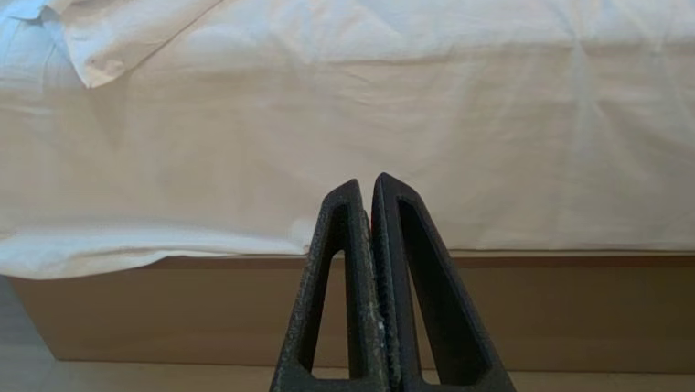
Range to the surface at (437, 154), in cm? 60.5 centimetres
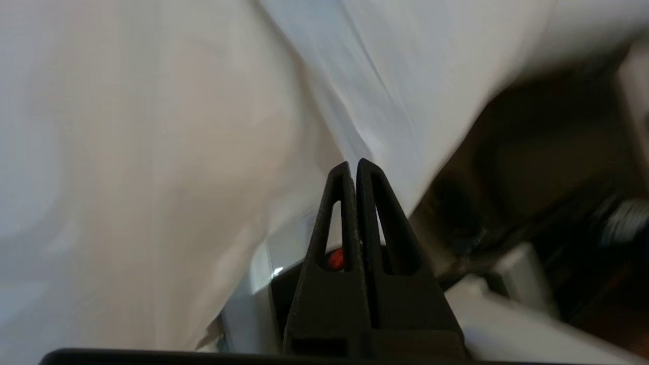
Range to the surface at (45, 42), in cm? 20.6 centimetres
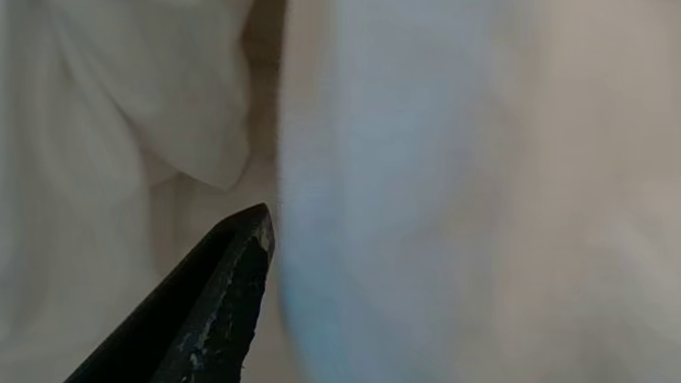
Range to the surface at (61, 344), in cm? 18.6 centimetres
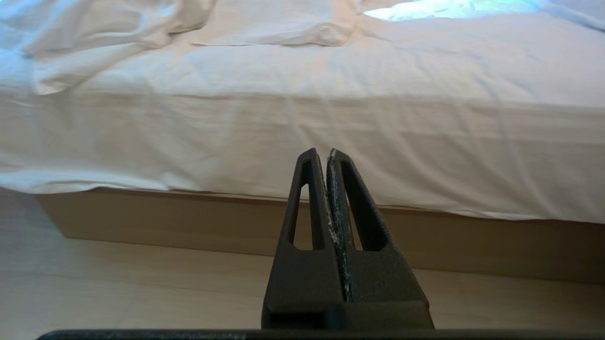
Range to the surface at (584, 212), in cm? 57.5 centimetres
